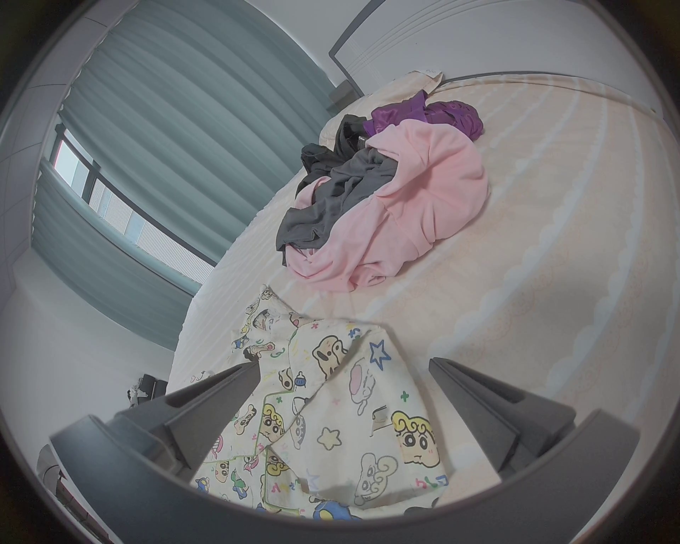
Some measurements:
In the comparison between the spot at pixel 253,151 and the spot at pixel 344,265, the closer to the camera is the spot at pixel 344,265.
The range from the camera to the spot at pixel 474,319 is 13 centimeters.
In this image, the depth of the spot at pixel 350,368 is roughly 17 centimeters.
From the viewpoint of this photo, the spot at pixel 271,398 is 20 centimeters away.
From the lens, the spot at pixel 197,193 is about 112 centimeters away.
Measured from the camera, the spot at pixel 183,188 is 106 centimeters away.
